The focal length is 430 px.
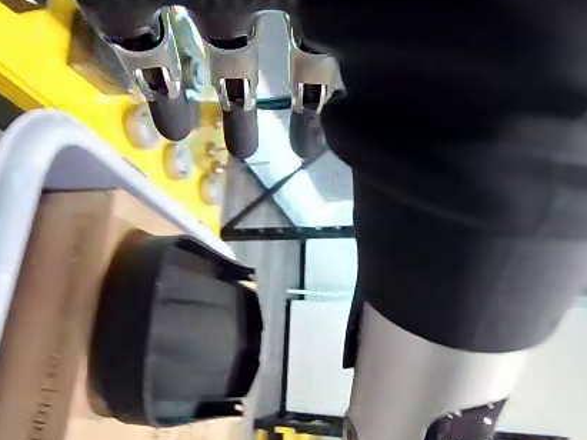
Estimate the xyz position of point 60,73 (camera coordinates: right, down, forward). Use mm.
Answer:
(-356, -225, 684)

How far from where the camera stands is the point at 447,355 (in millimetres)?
93

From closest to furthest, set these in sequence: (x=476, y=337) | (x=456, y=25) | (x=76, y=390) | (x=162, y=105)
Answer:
(x=456, y=25)
(x=476, y=337)
(x=162, y=105)
(x=76, y=390)

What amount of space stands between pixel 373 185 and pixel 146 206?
0.258 metres

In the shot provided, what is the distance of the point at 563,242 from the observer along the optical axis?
71 mm

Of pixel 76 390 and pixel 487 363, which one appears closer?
pixel 487 363

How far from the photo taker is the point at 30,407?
9.57 inches

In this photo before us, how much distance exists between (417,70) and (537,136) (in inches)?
0.78

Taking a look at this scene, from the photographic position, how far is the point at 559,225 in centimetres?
6.6

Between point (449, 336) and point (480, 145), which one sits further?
point (449, 336)

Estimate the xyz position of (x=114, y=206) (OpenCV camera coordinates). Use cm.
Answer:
(-11.0, -0.8, 27.5)

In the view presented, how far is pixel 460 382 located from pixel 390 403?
0.074 feet

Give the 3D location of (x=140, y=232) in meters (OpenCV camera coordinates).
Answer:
(-0.103, 0.008, 0.299)

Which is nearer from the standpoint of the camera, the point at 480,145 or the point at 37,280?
the point at 480,145

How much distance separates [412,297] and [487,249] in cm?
2.1

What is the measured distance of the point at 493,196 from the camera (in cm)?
6.4

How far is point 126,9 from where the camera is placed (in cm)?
9.6

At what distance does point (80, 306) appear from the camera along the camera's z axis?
0.258 metres

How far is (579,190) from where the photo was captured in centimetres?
6.3

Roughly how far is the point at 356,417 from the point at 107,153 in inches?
9.29

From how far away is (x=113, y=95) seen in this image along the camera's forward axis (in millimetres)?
791

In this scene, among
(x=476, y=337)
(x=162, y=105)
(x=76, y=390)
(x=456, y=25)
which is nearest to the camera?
(x=456, y=25)

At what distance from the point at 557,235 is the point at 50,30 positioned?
2.539ft
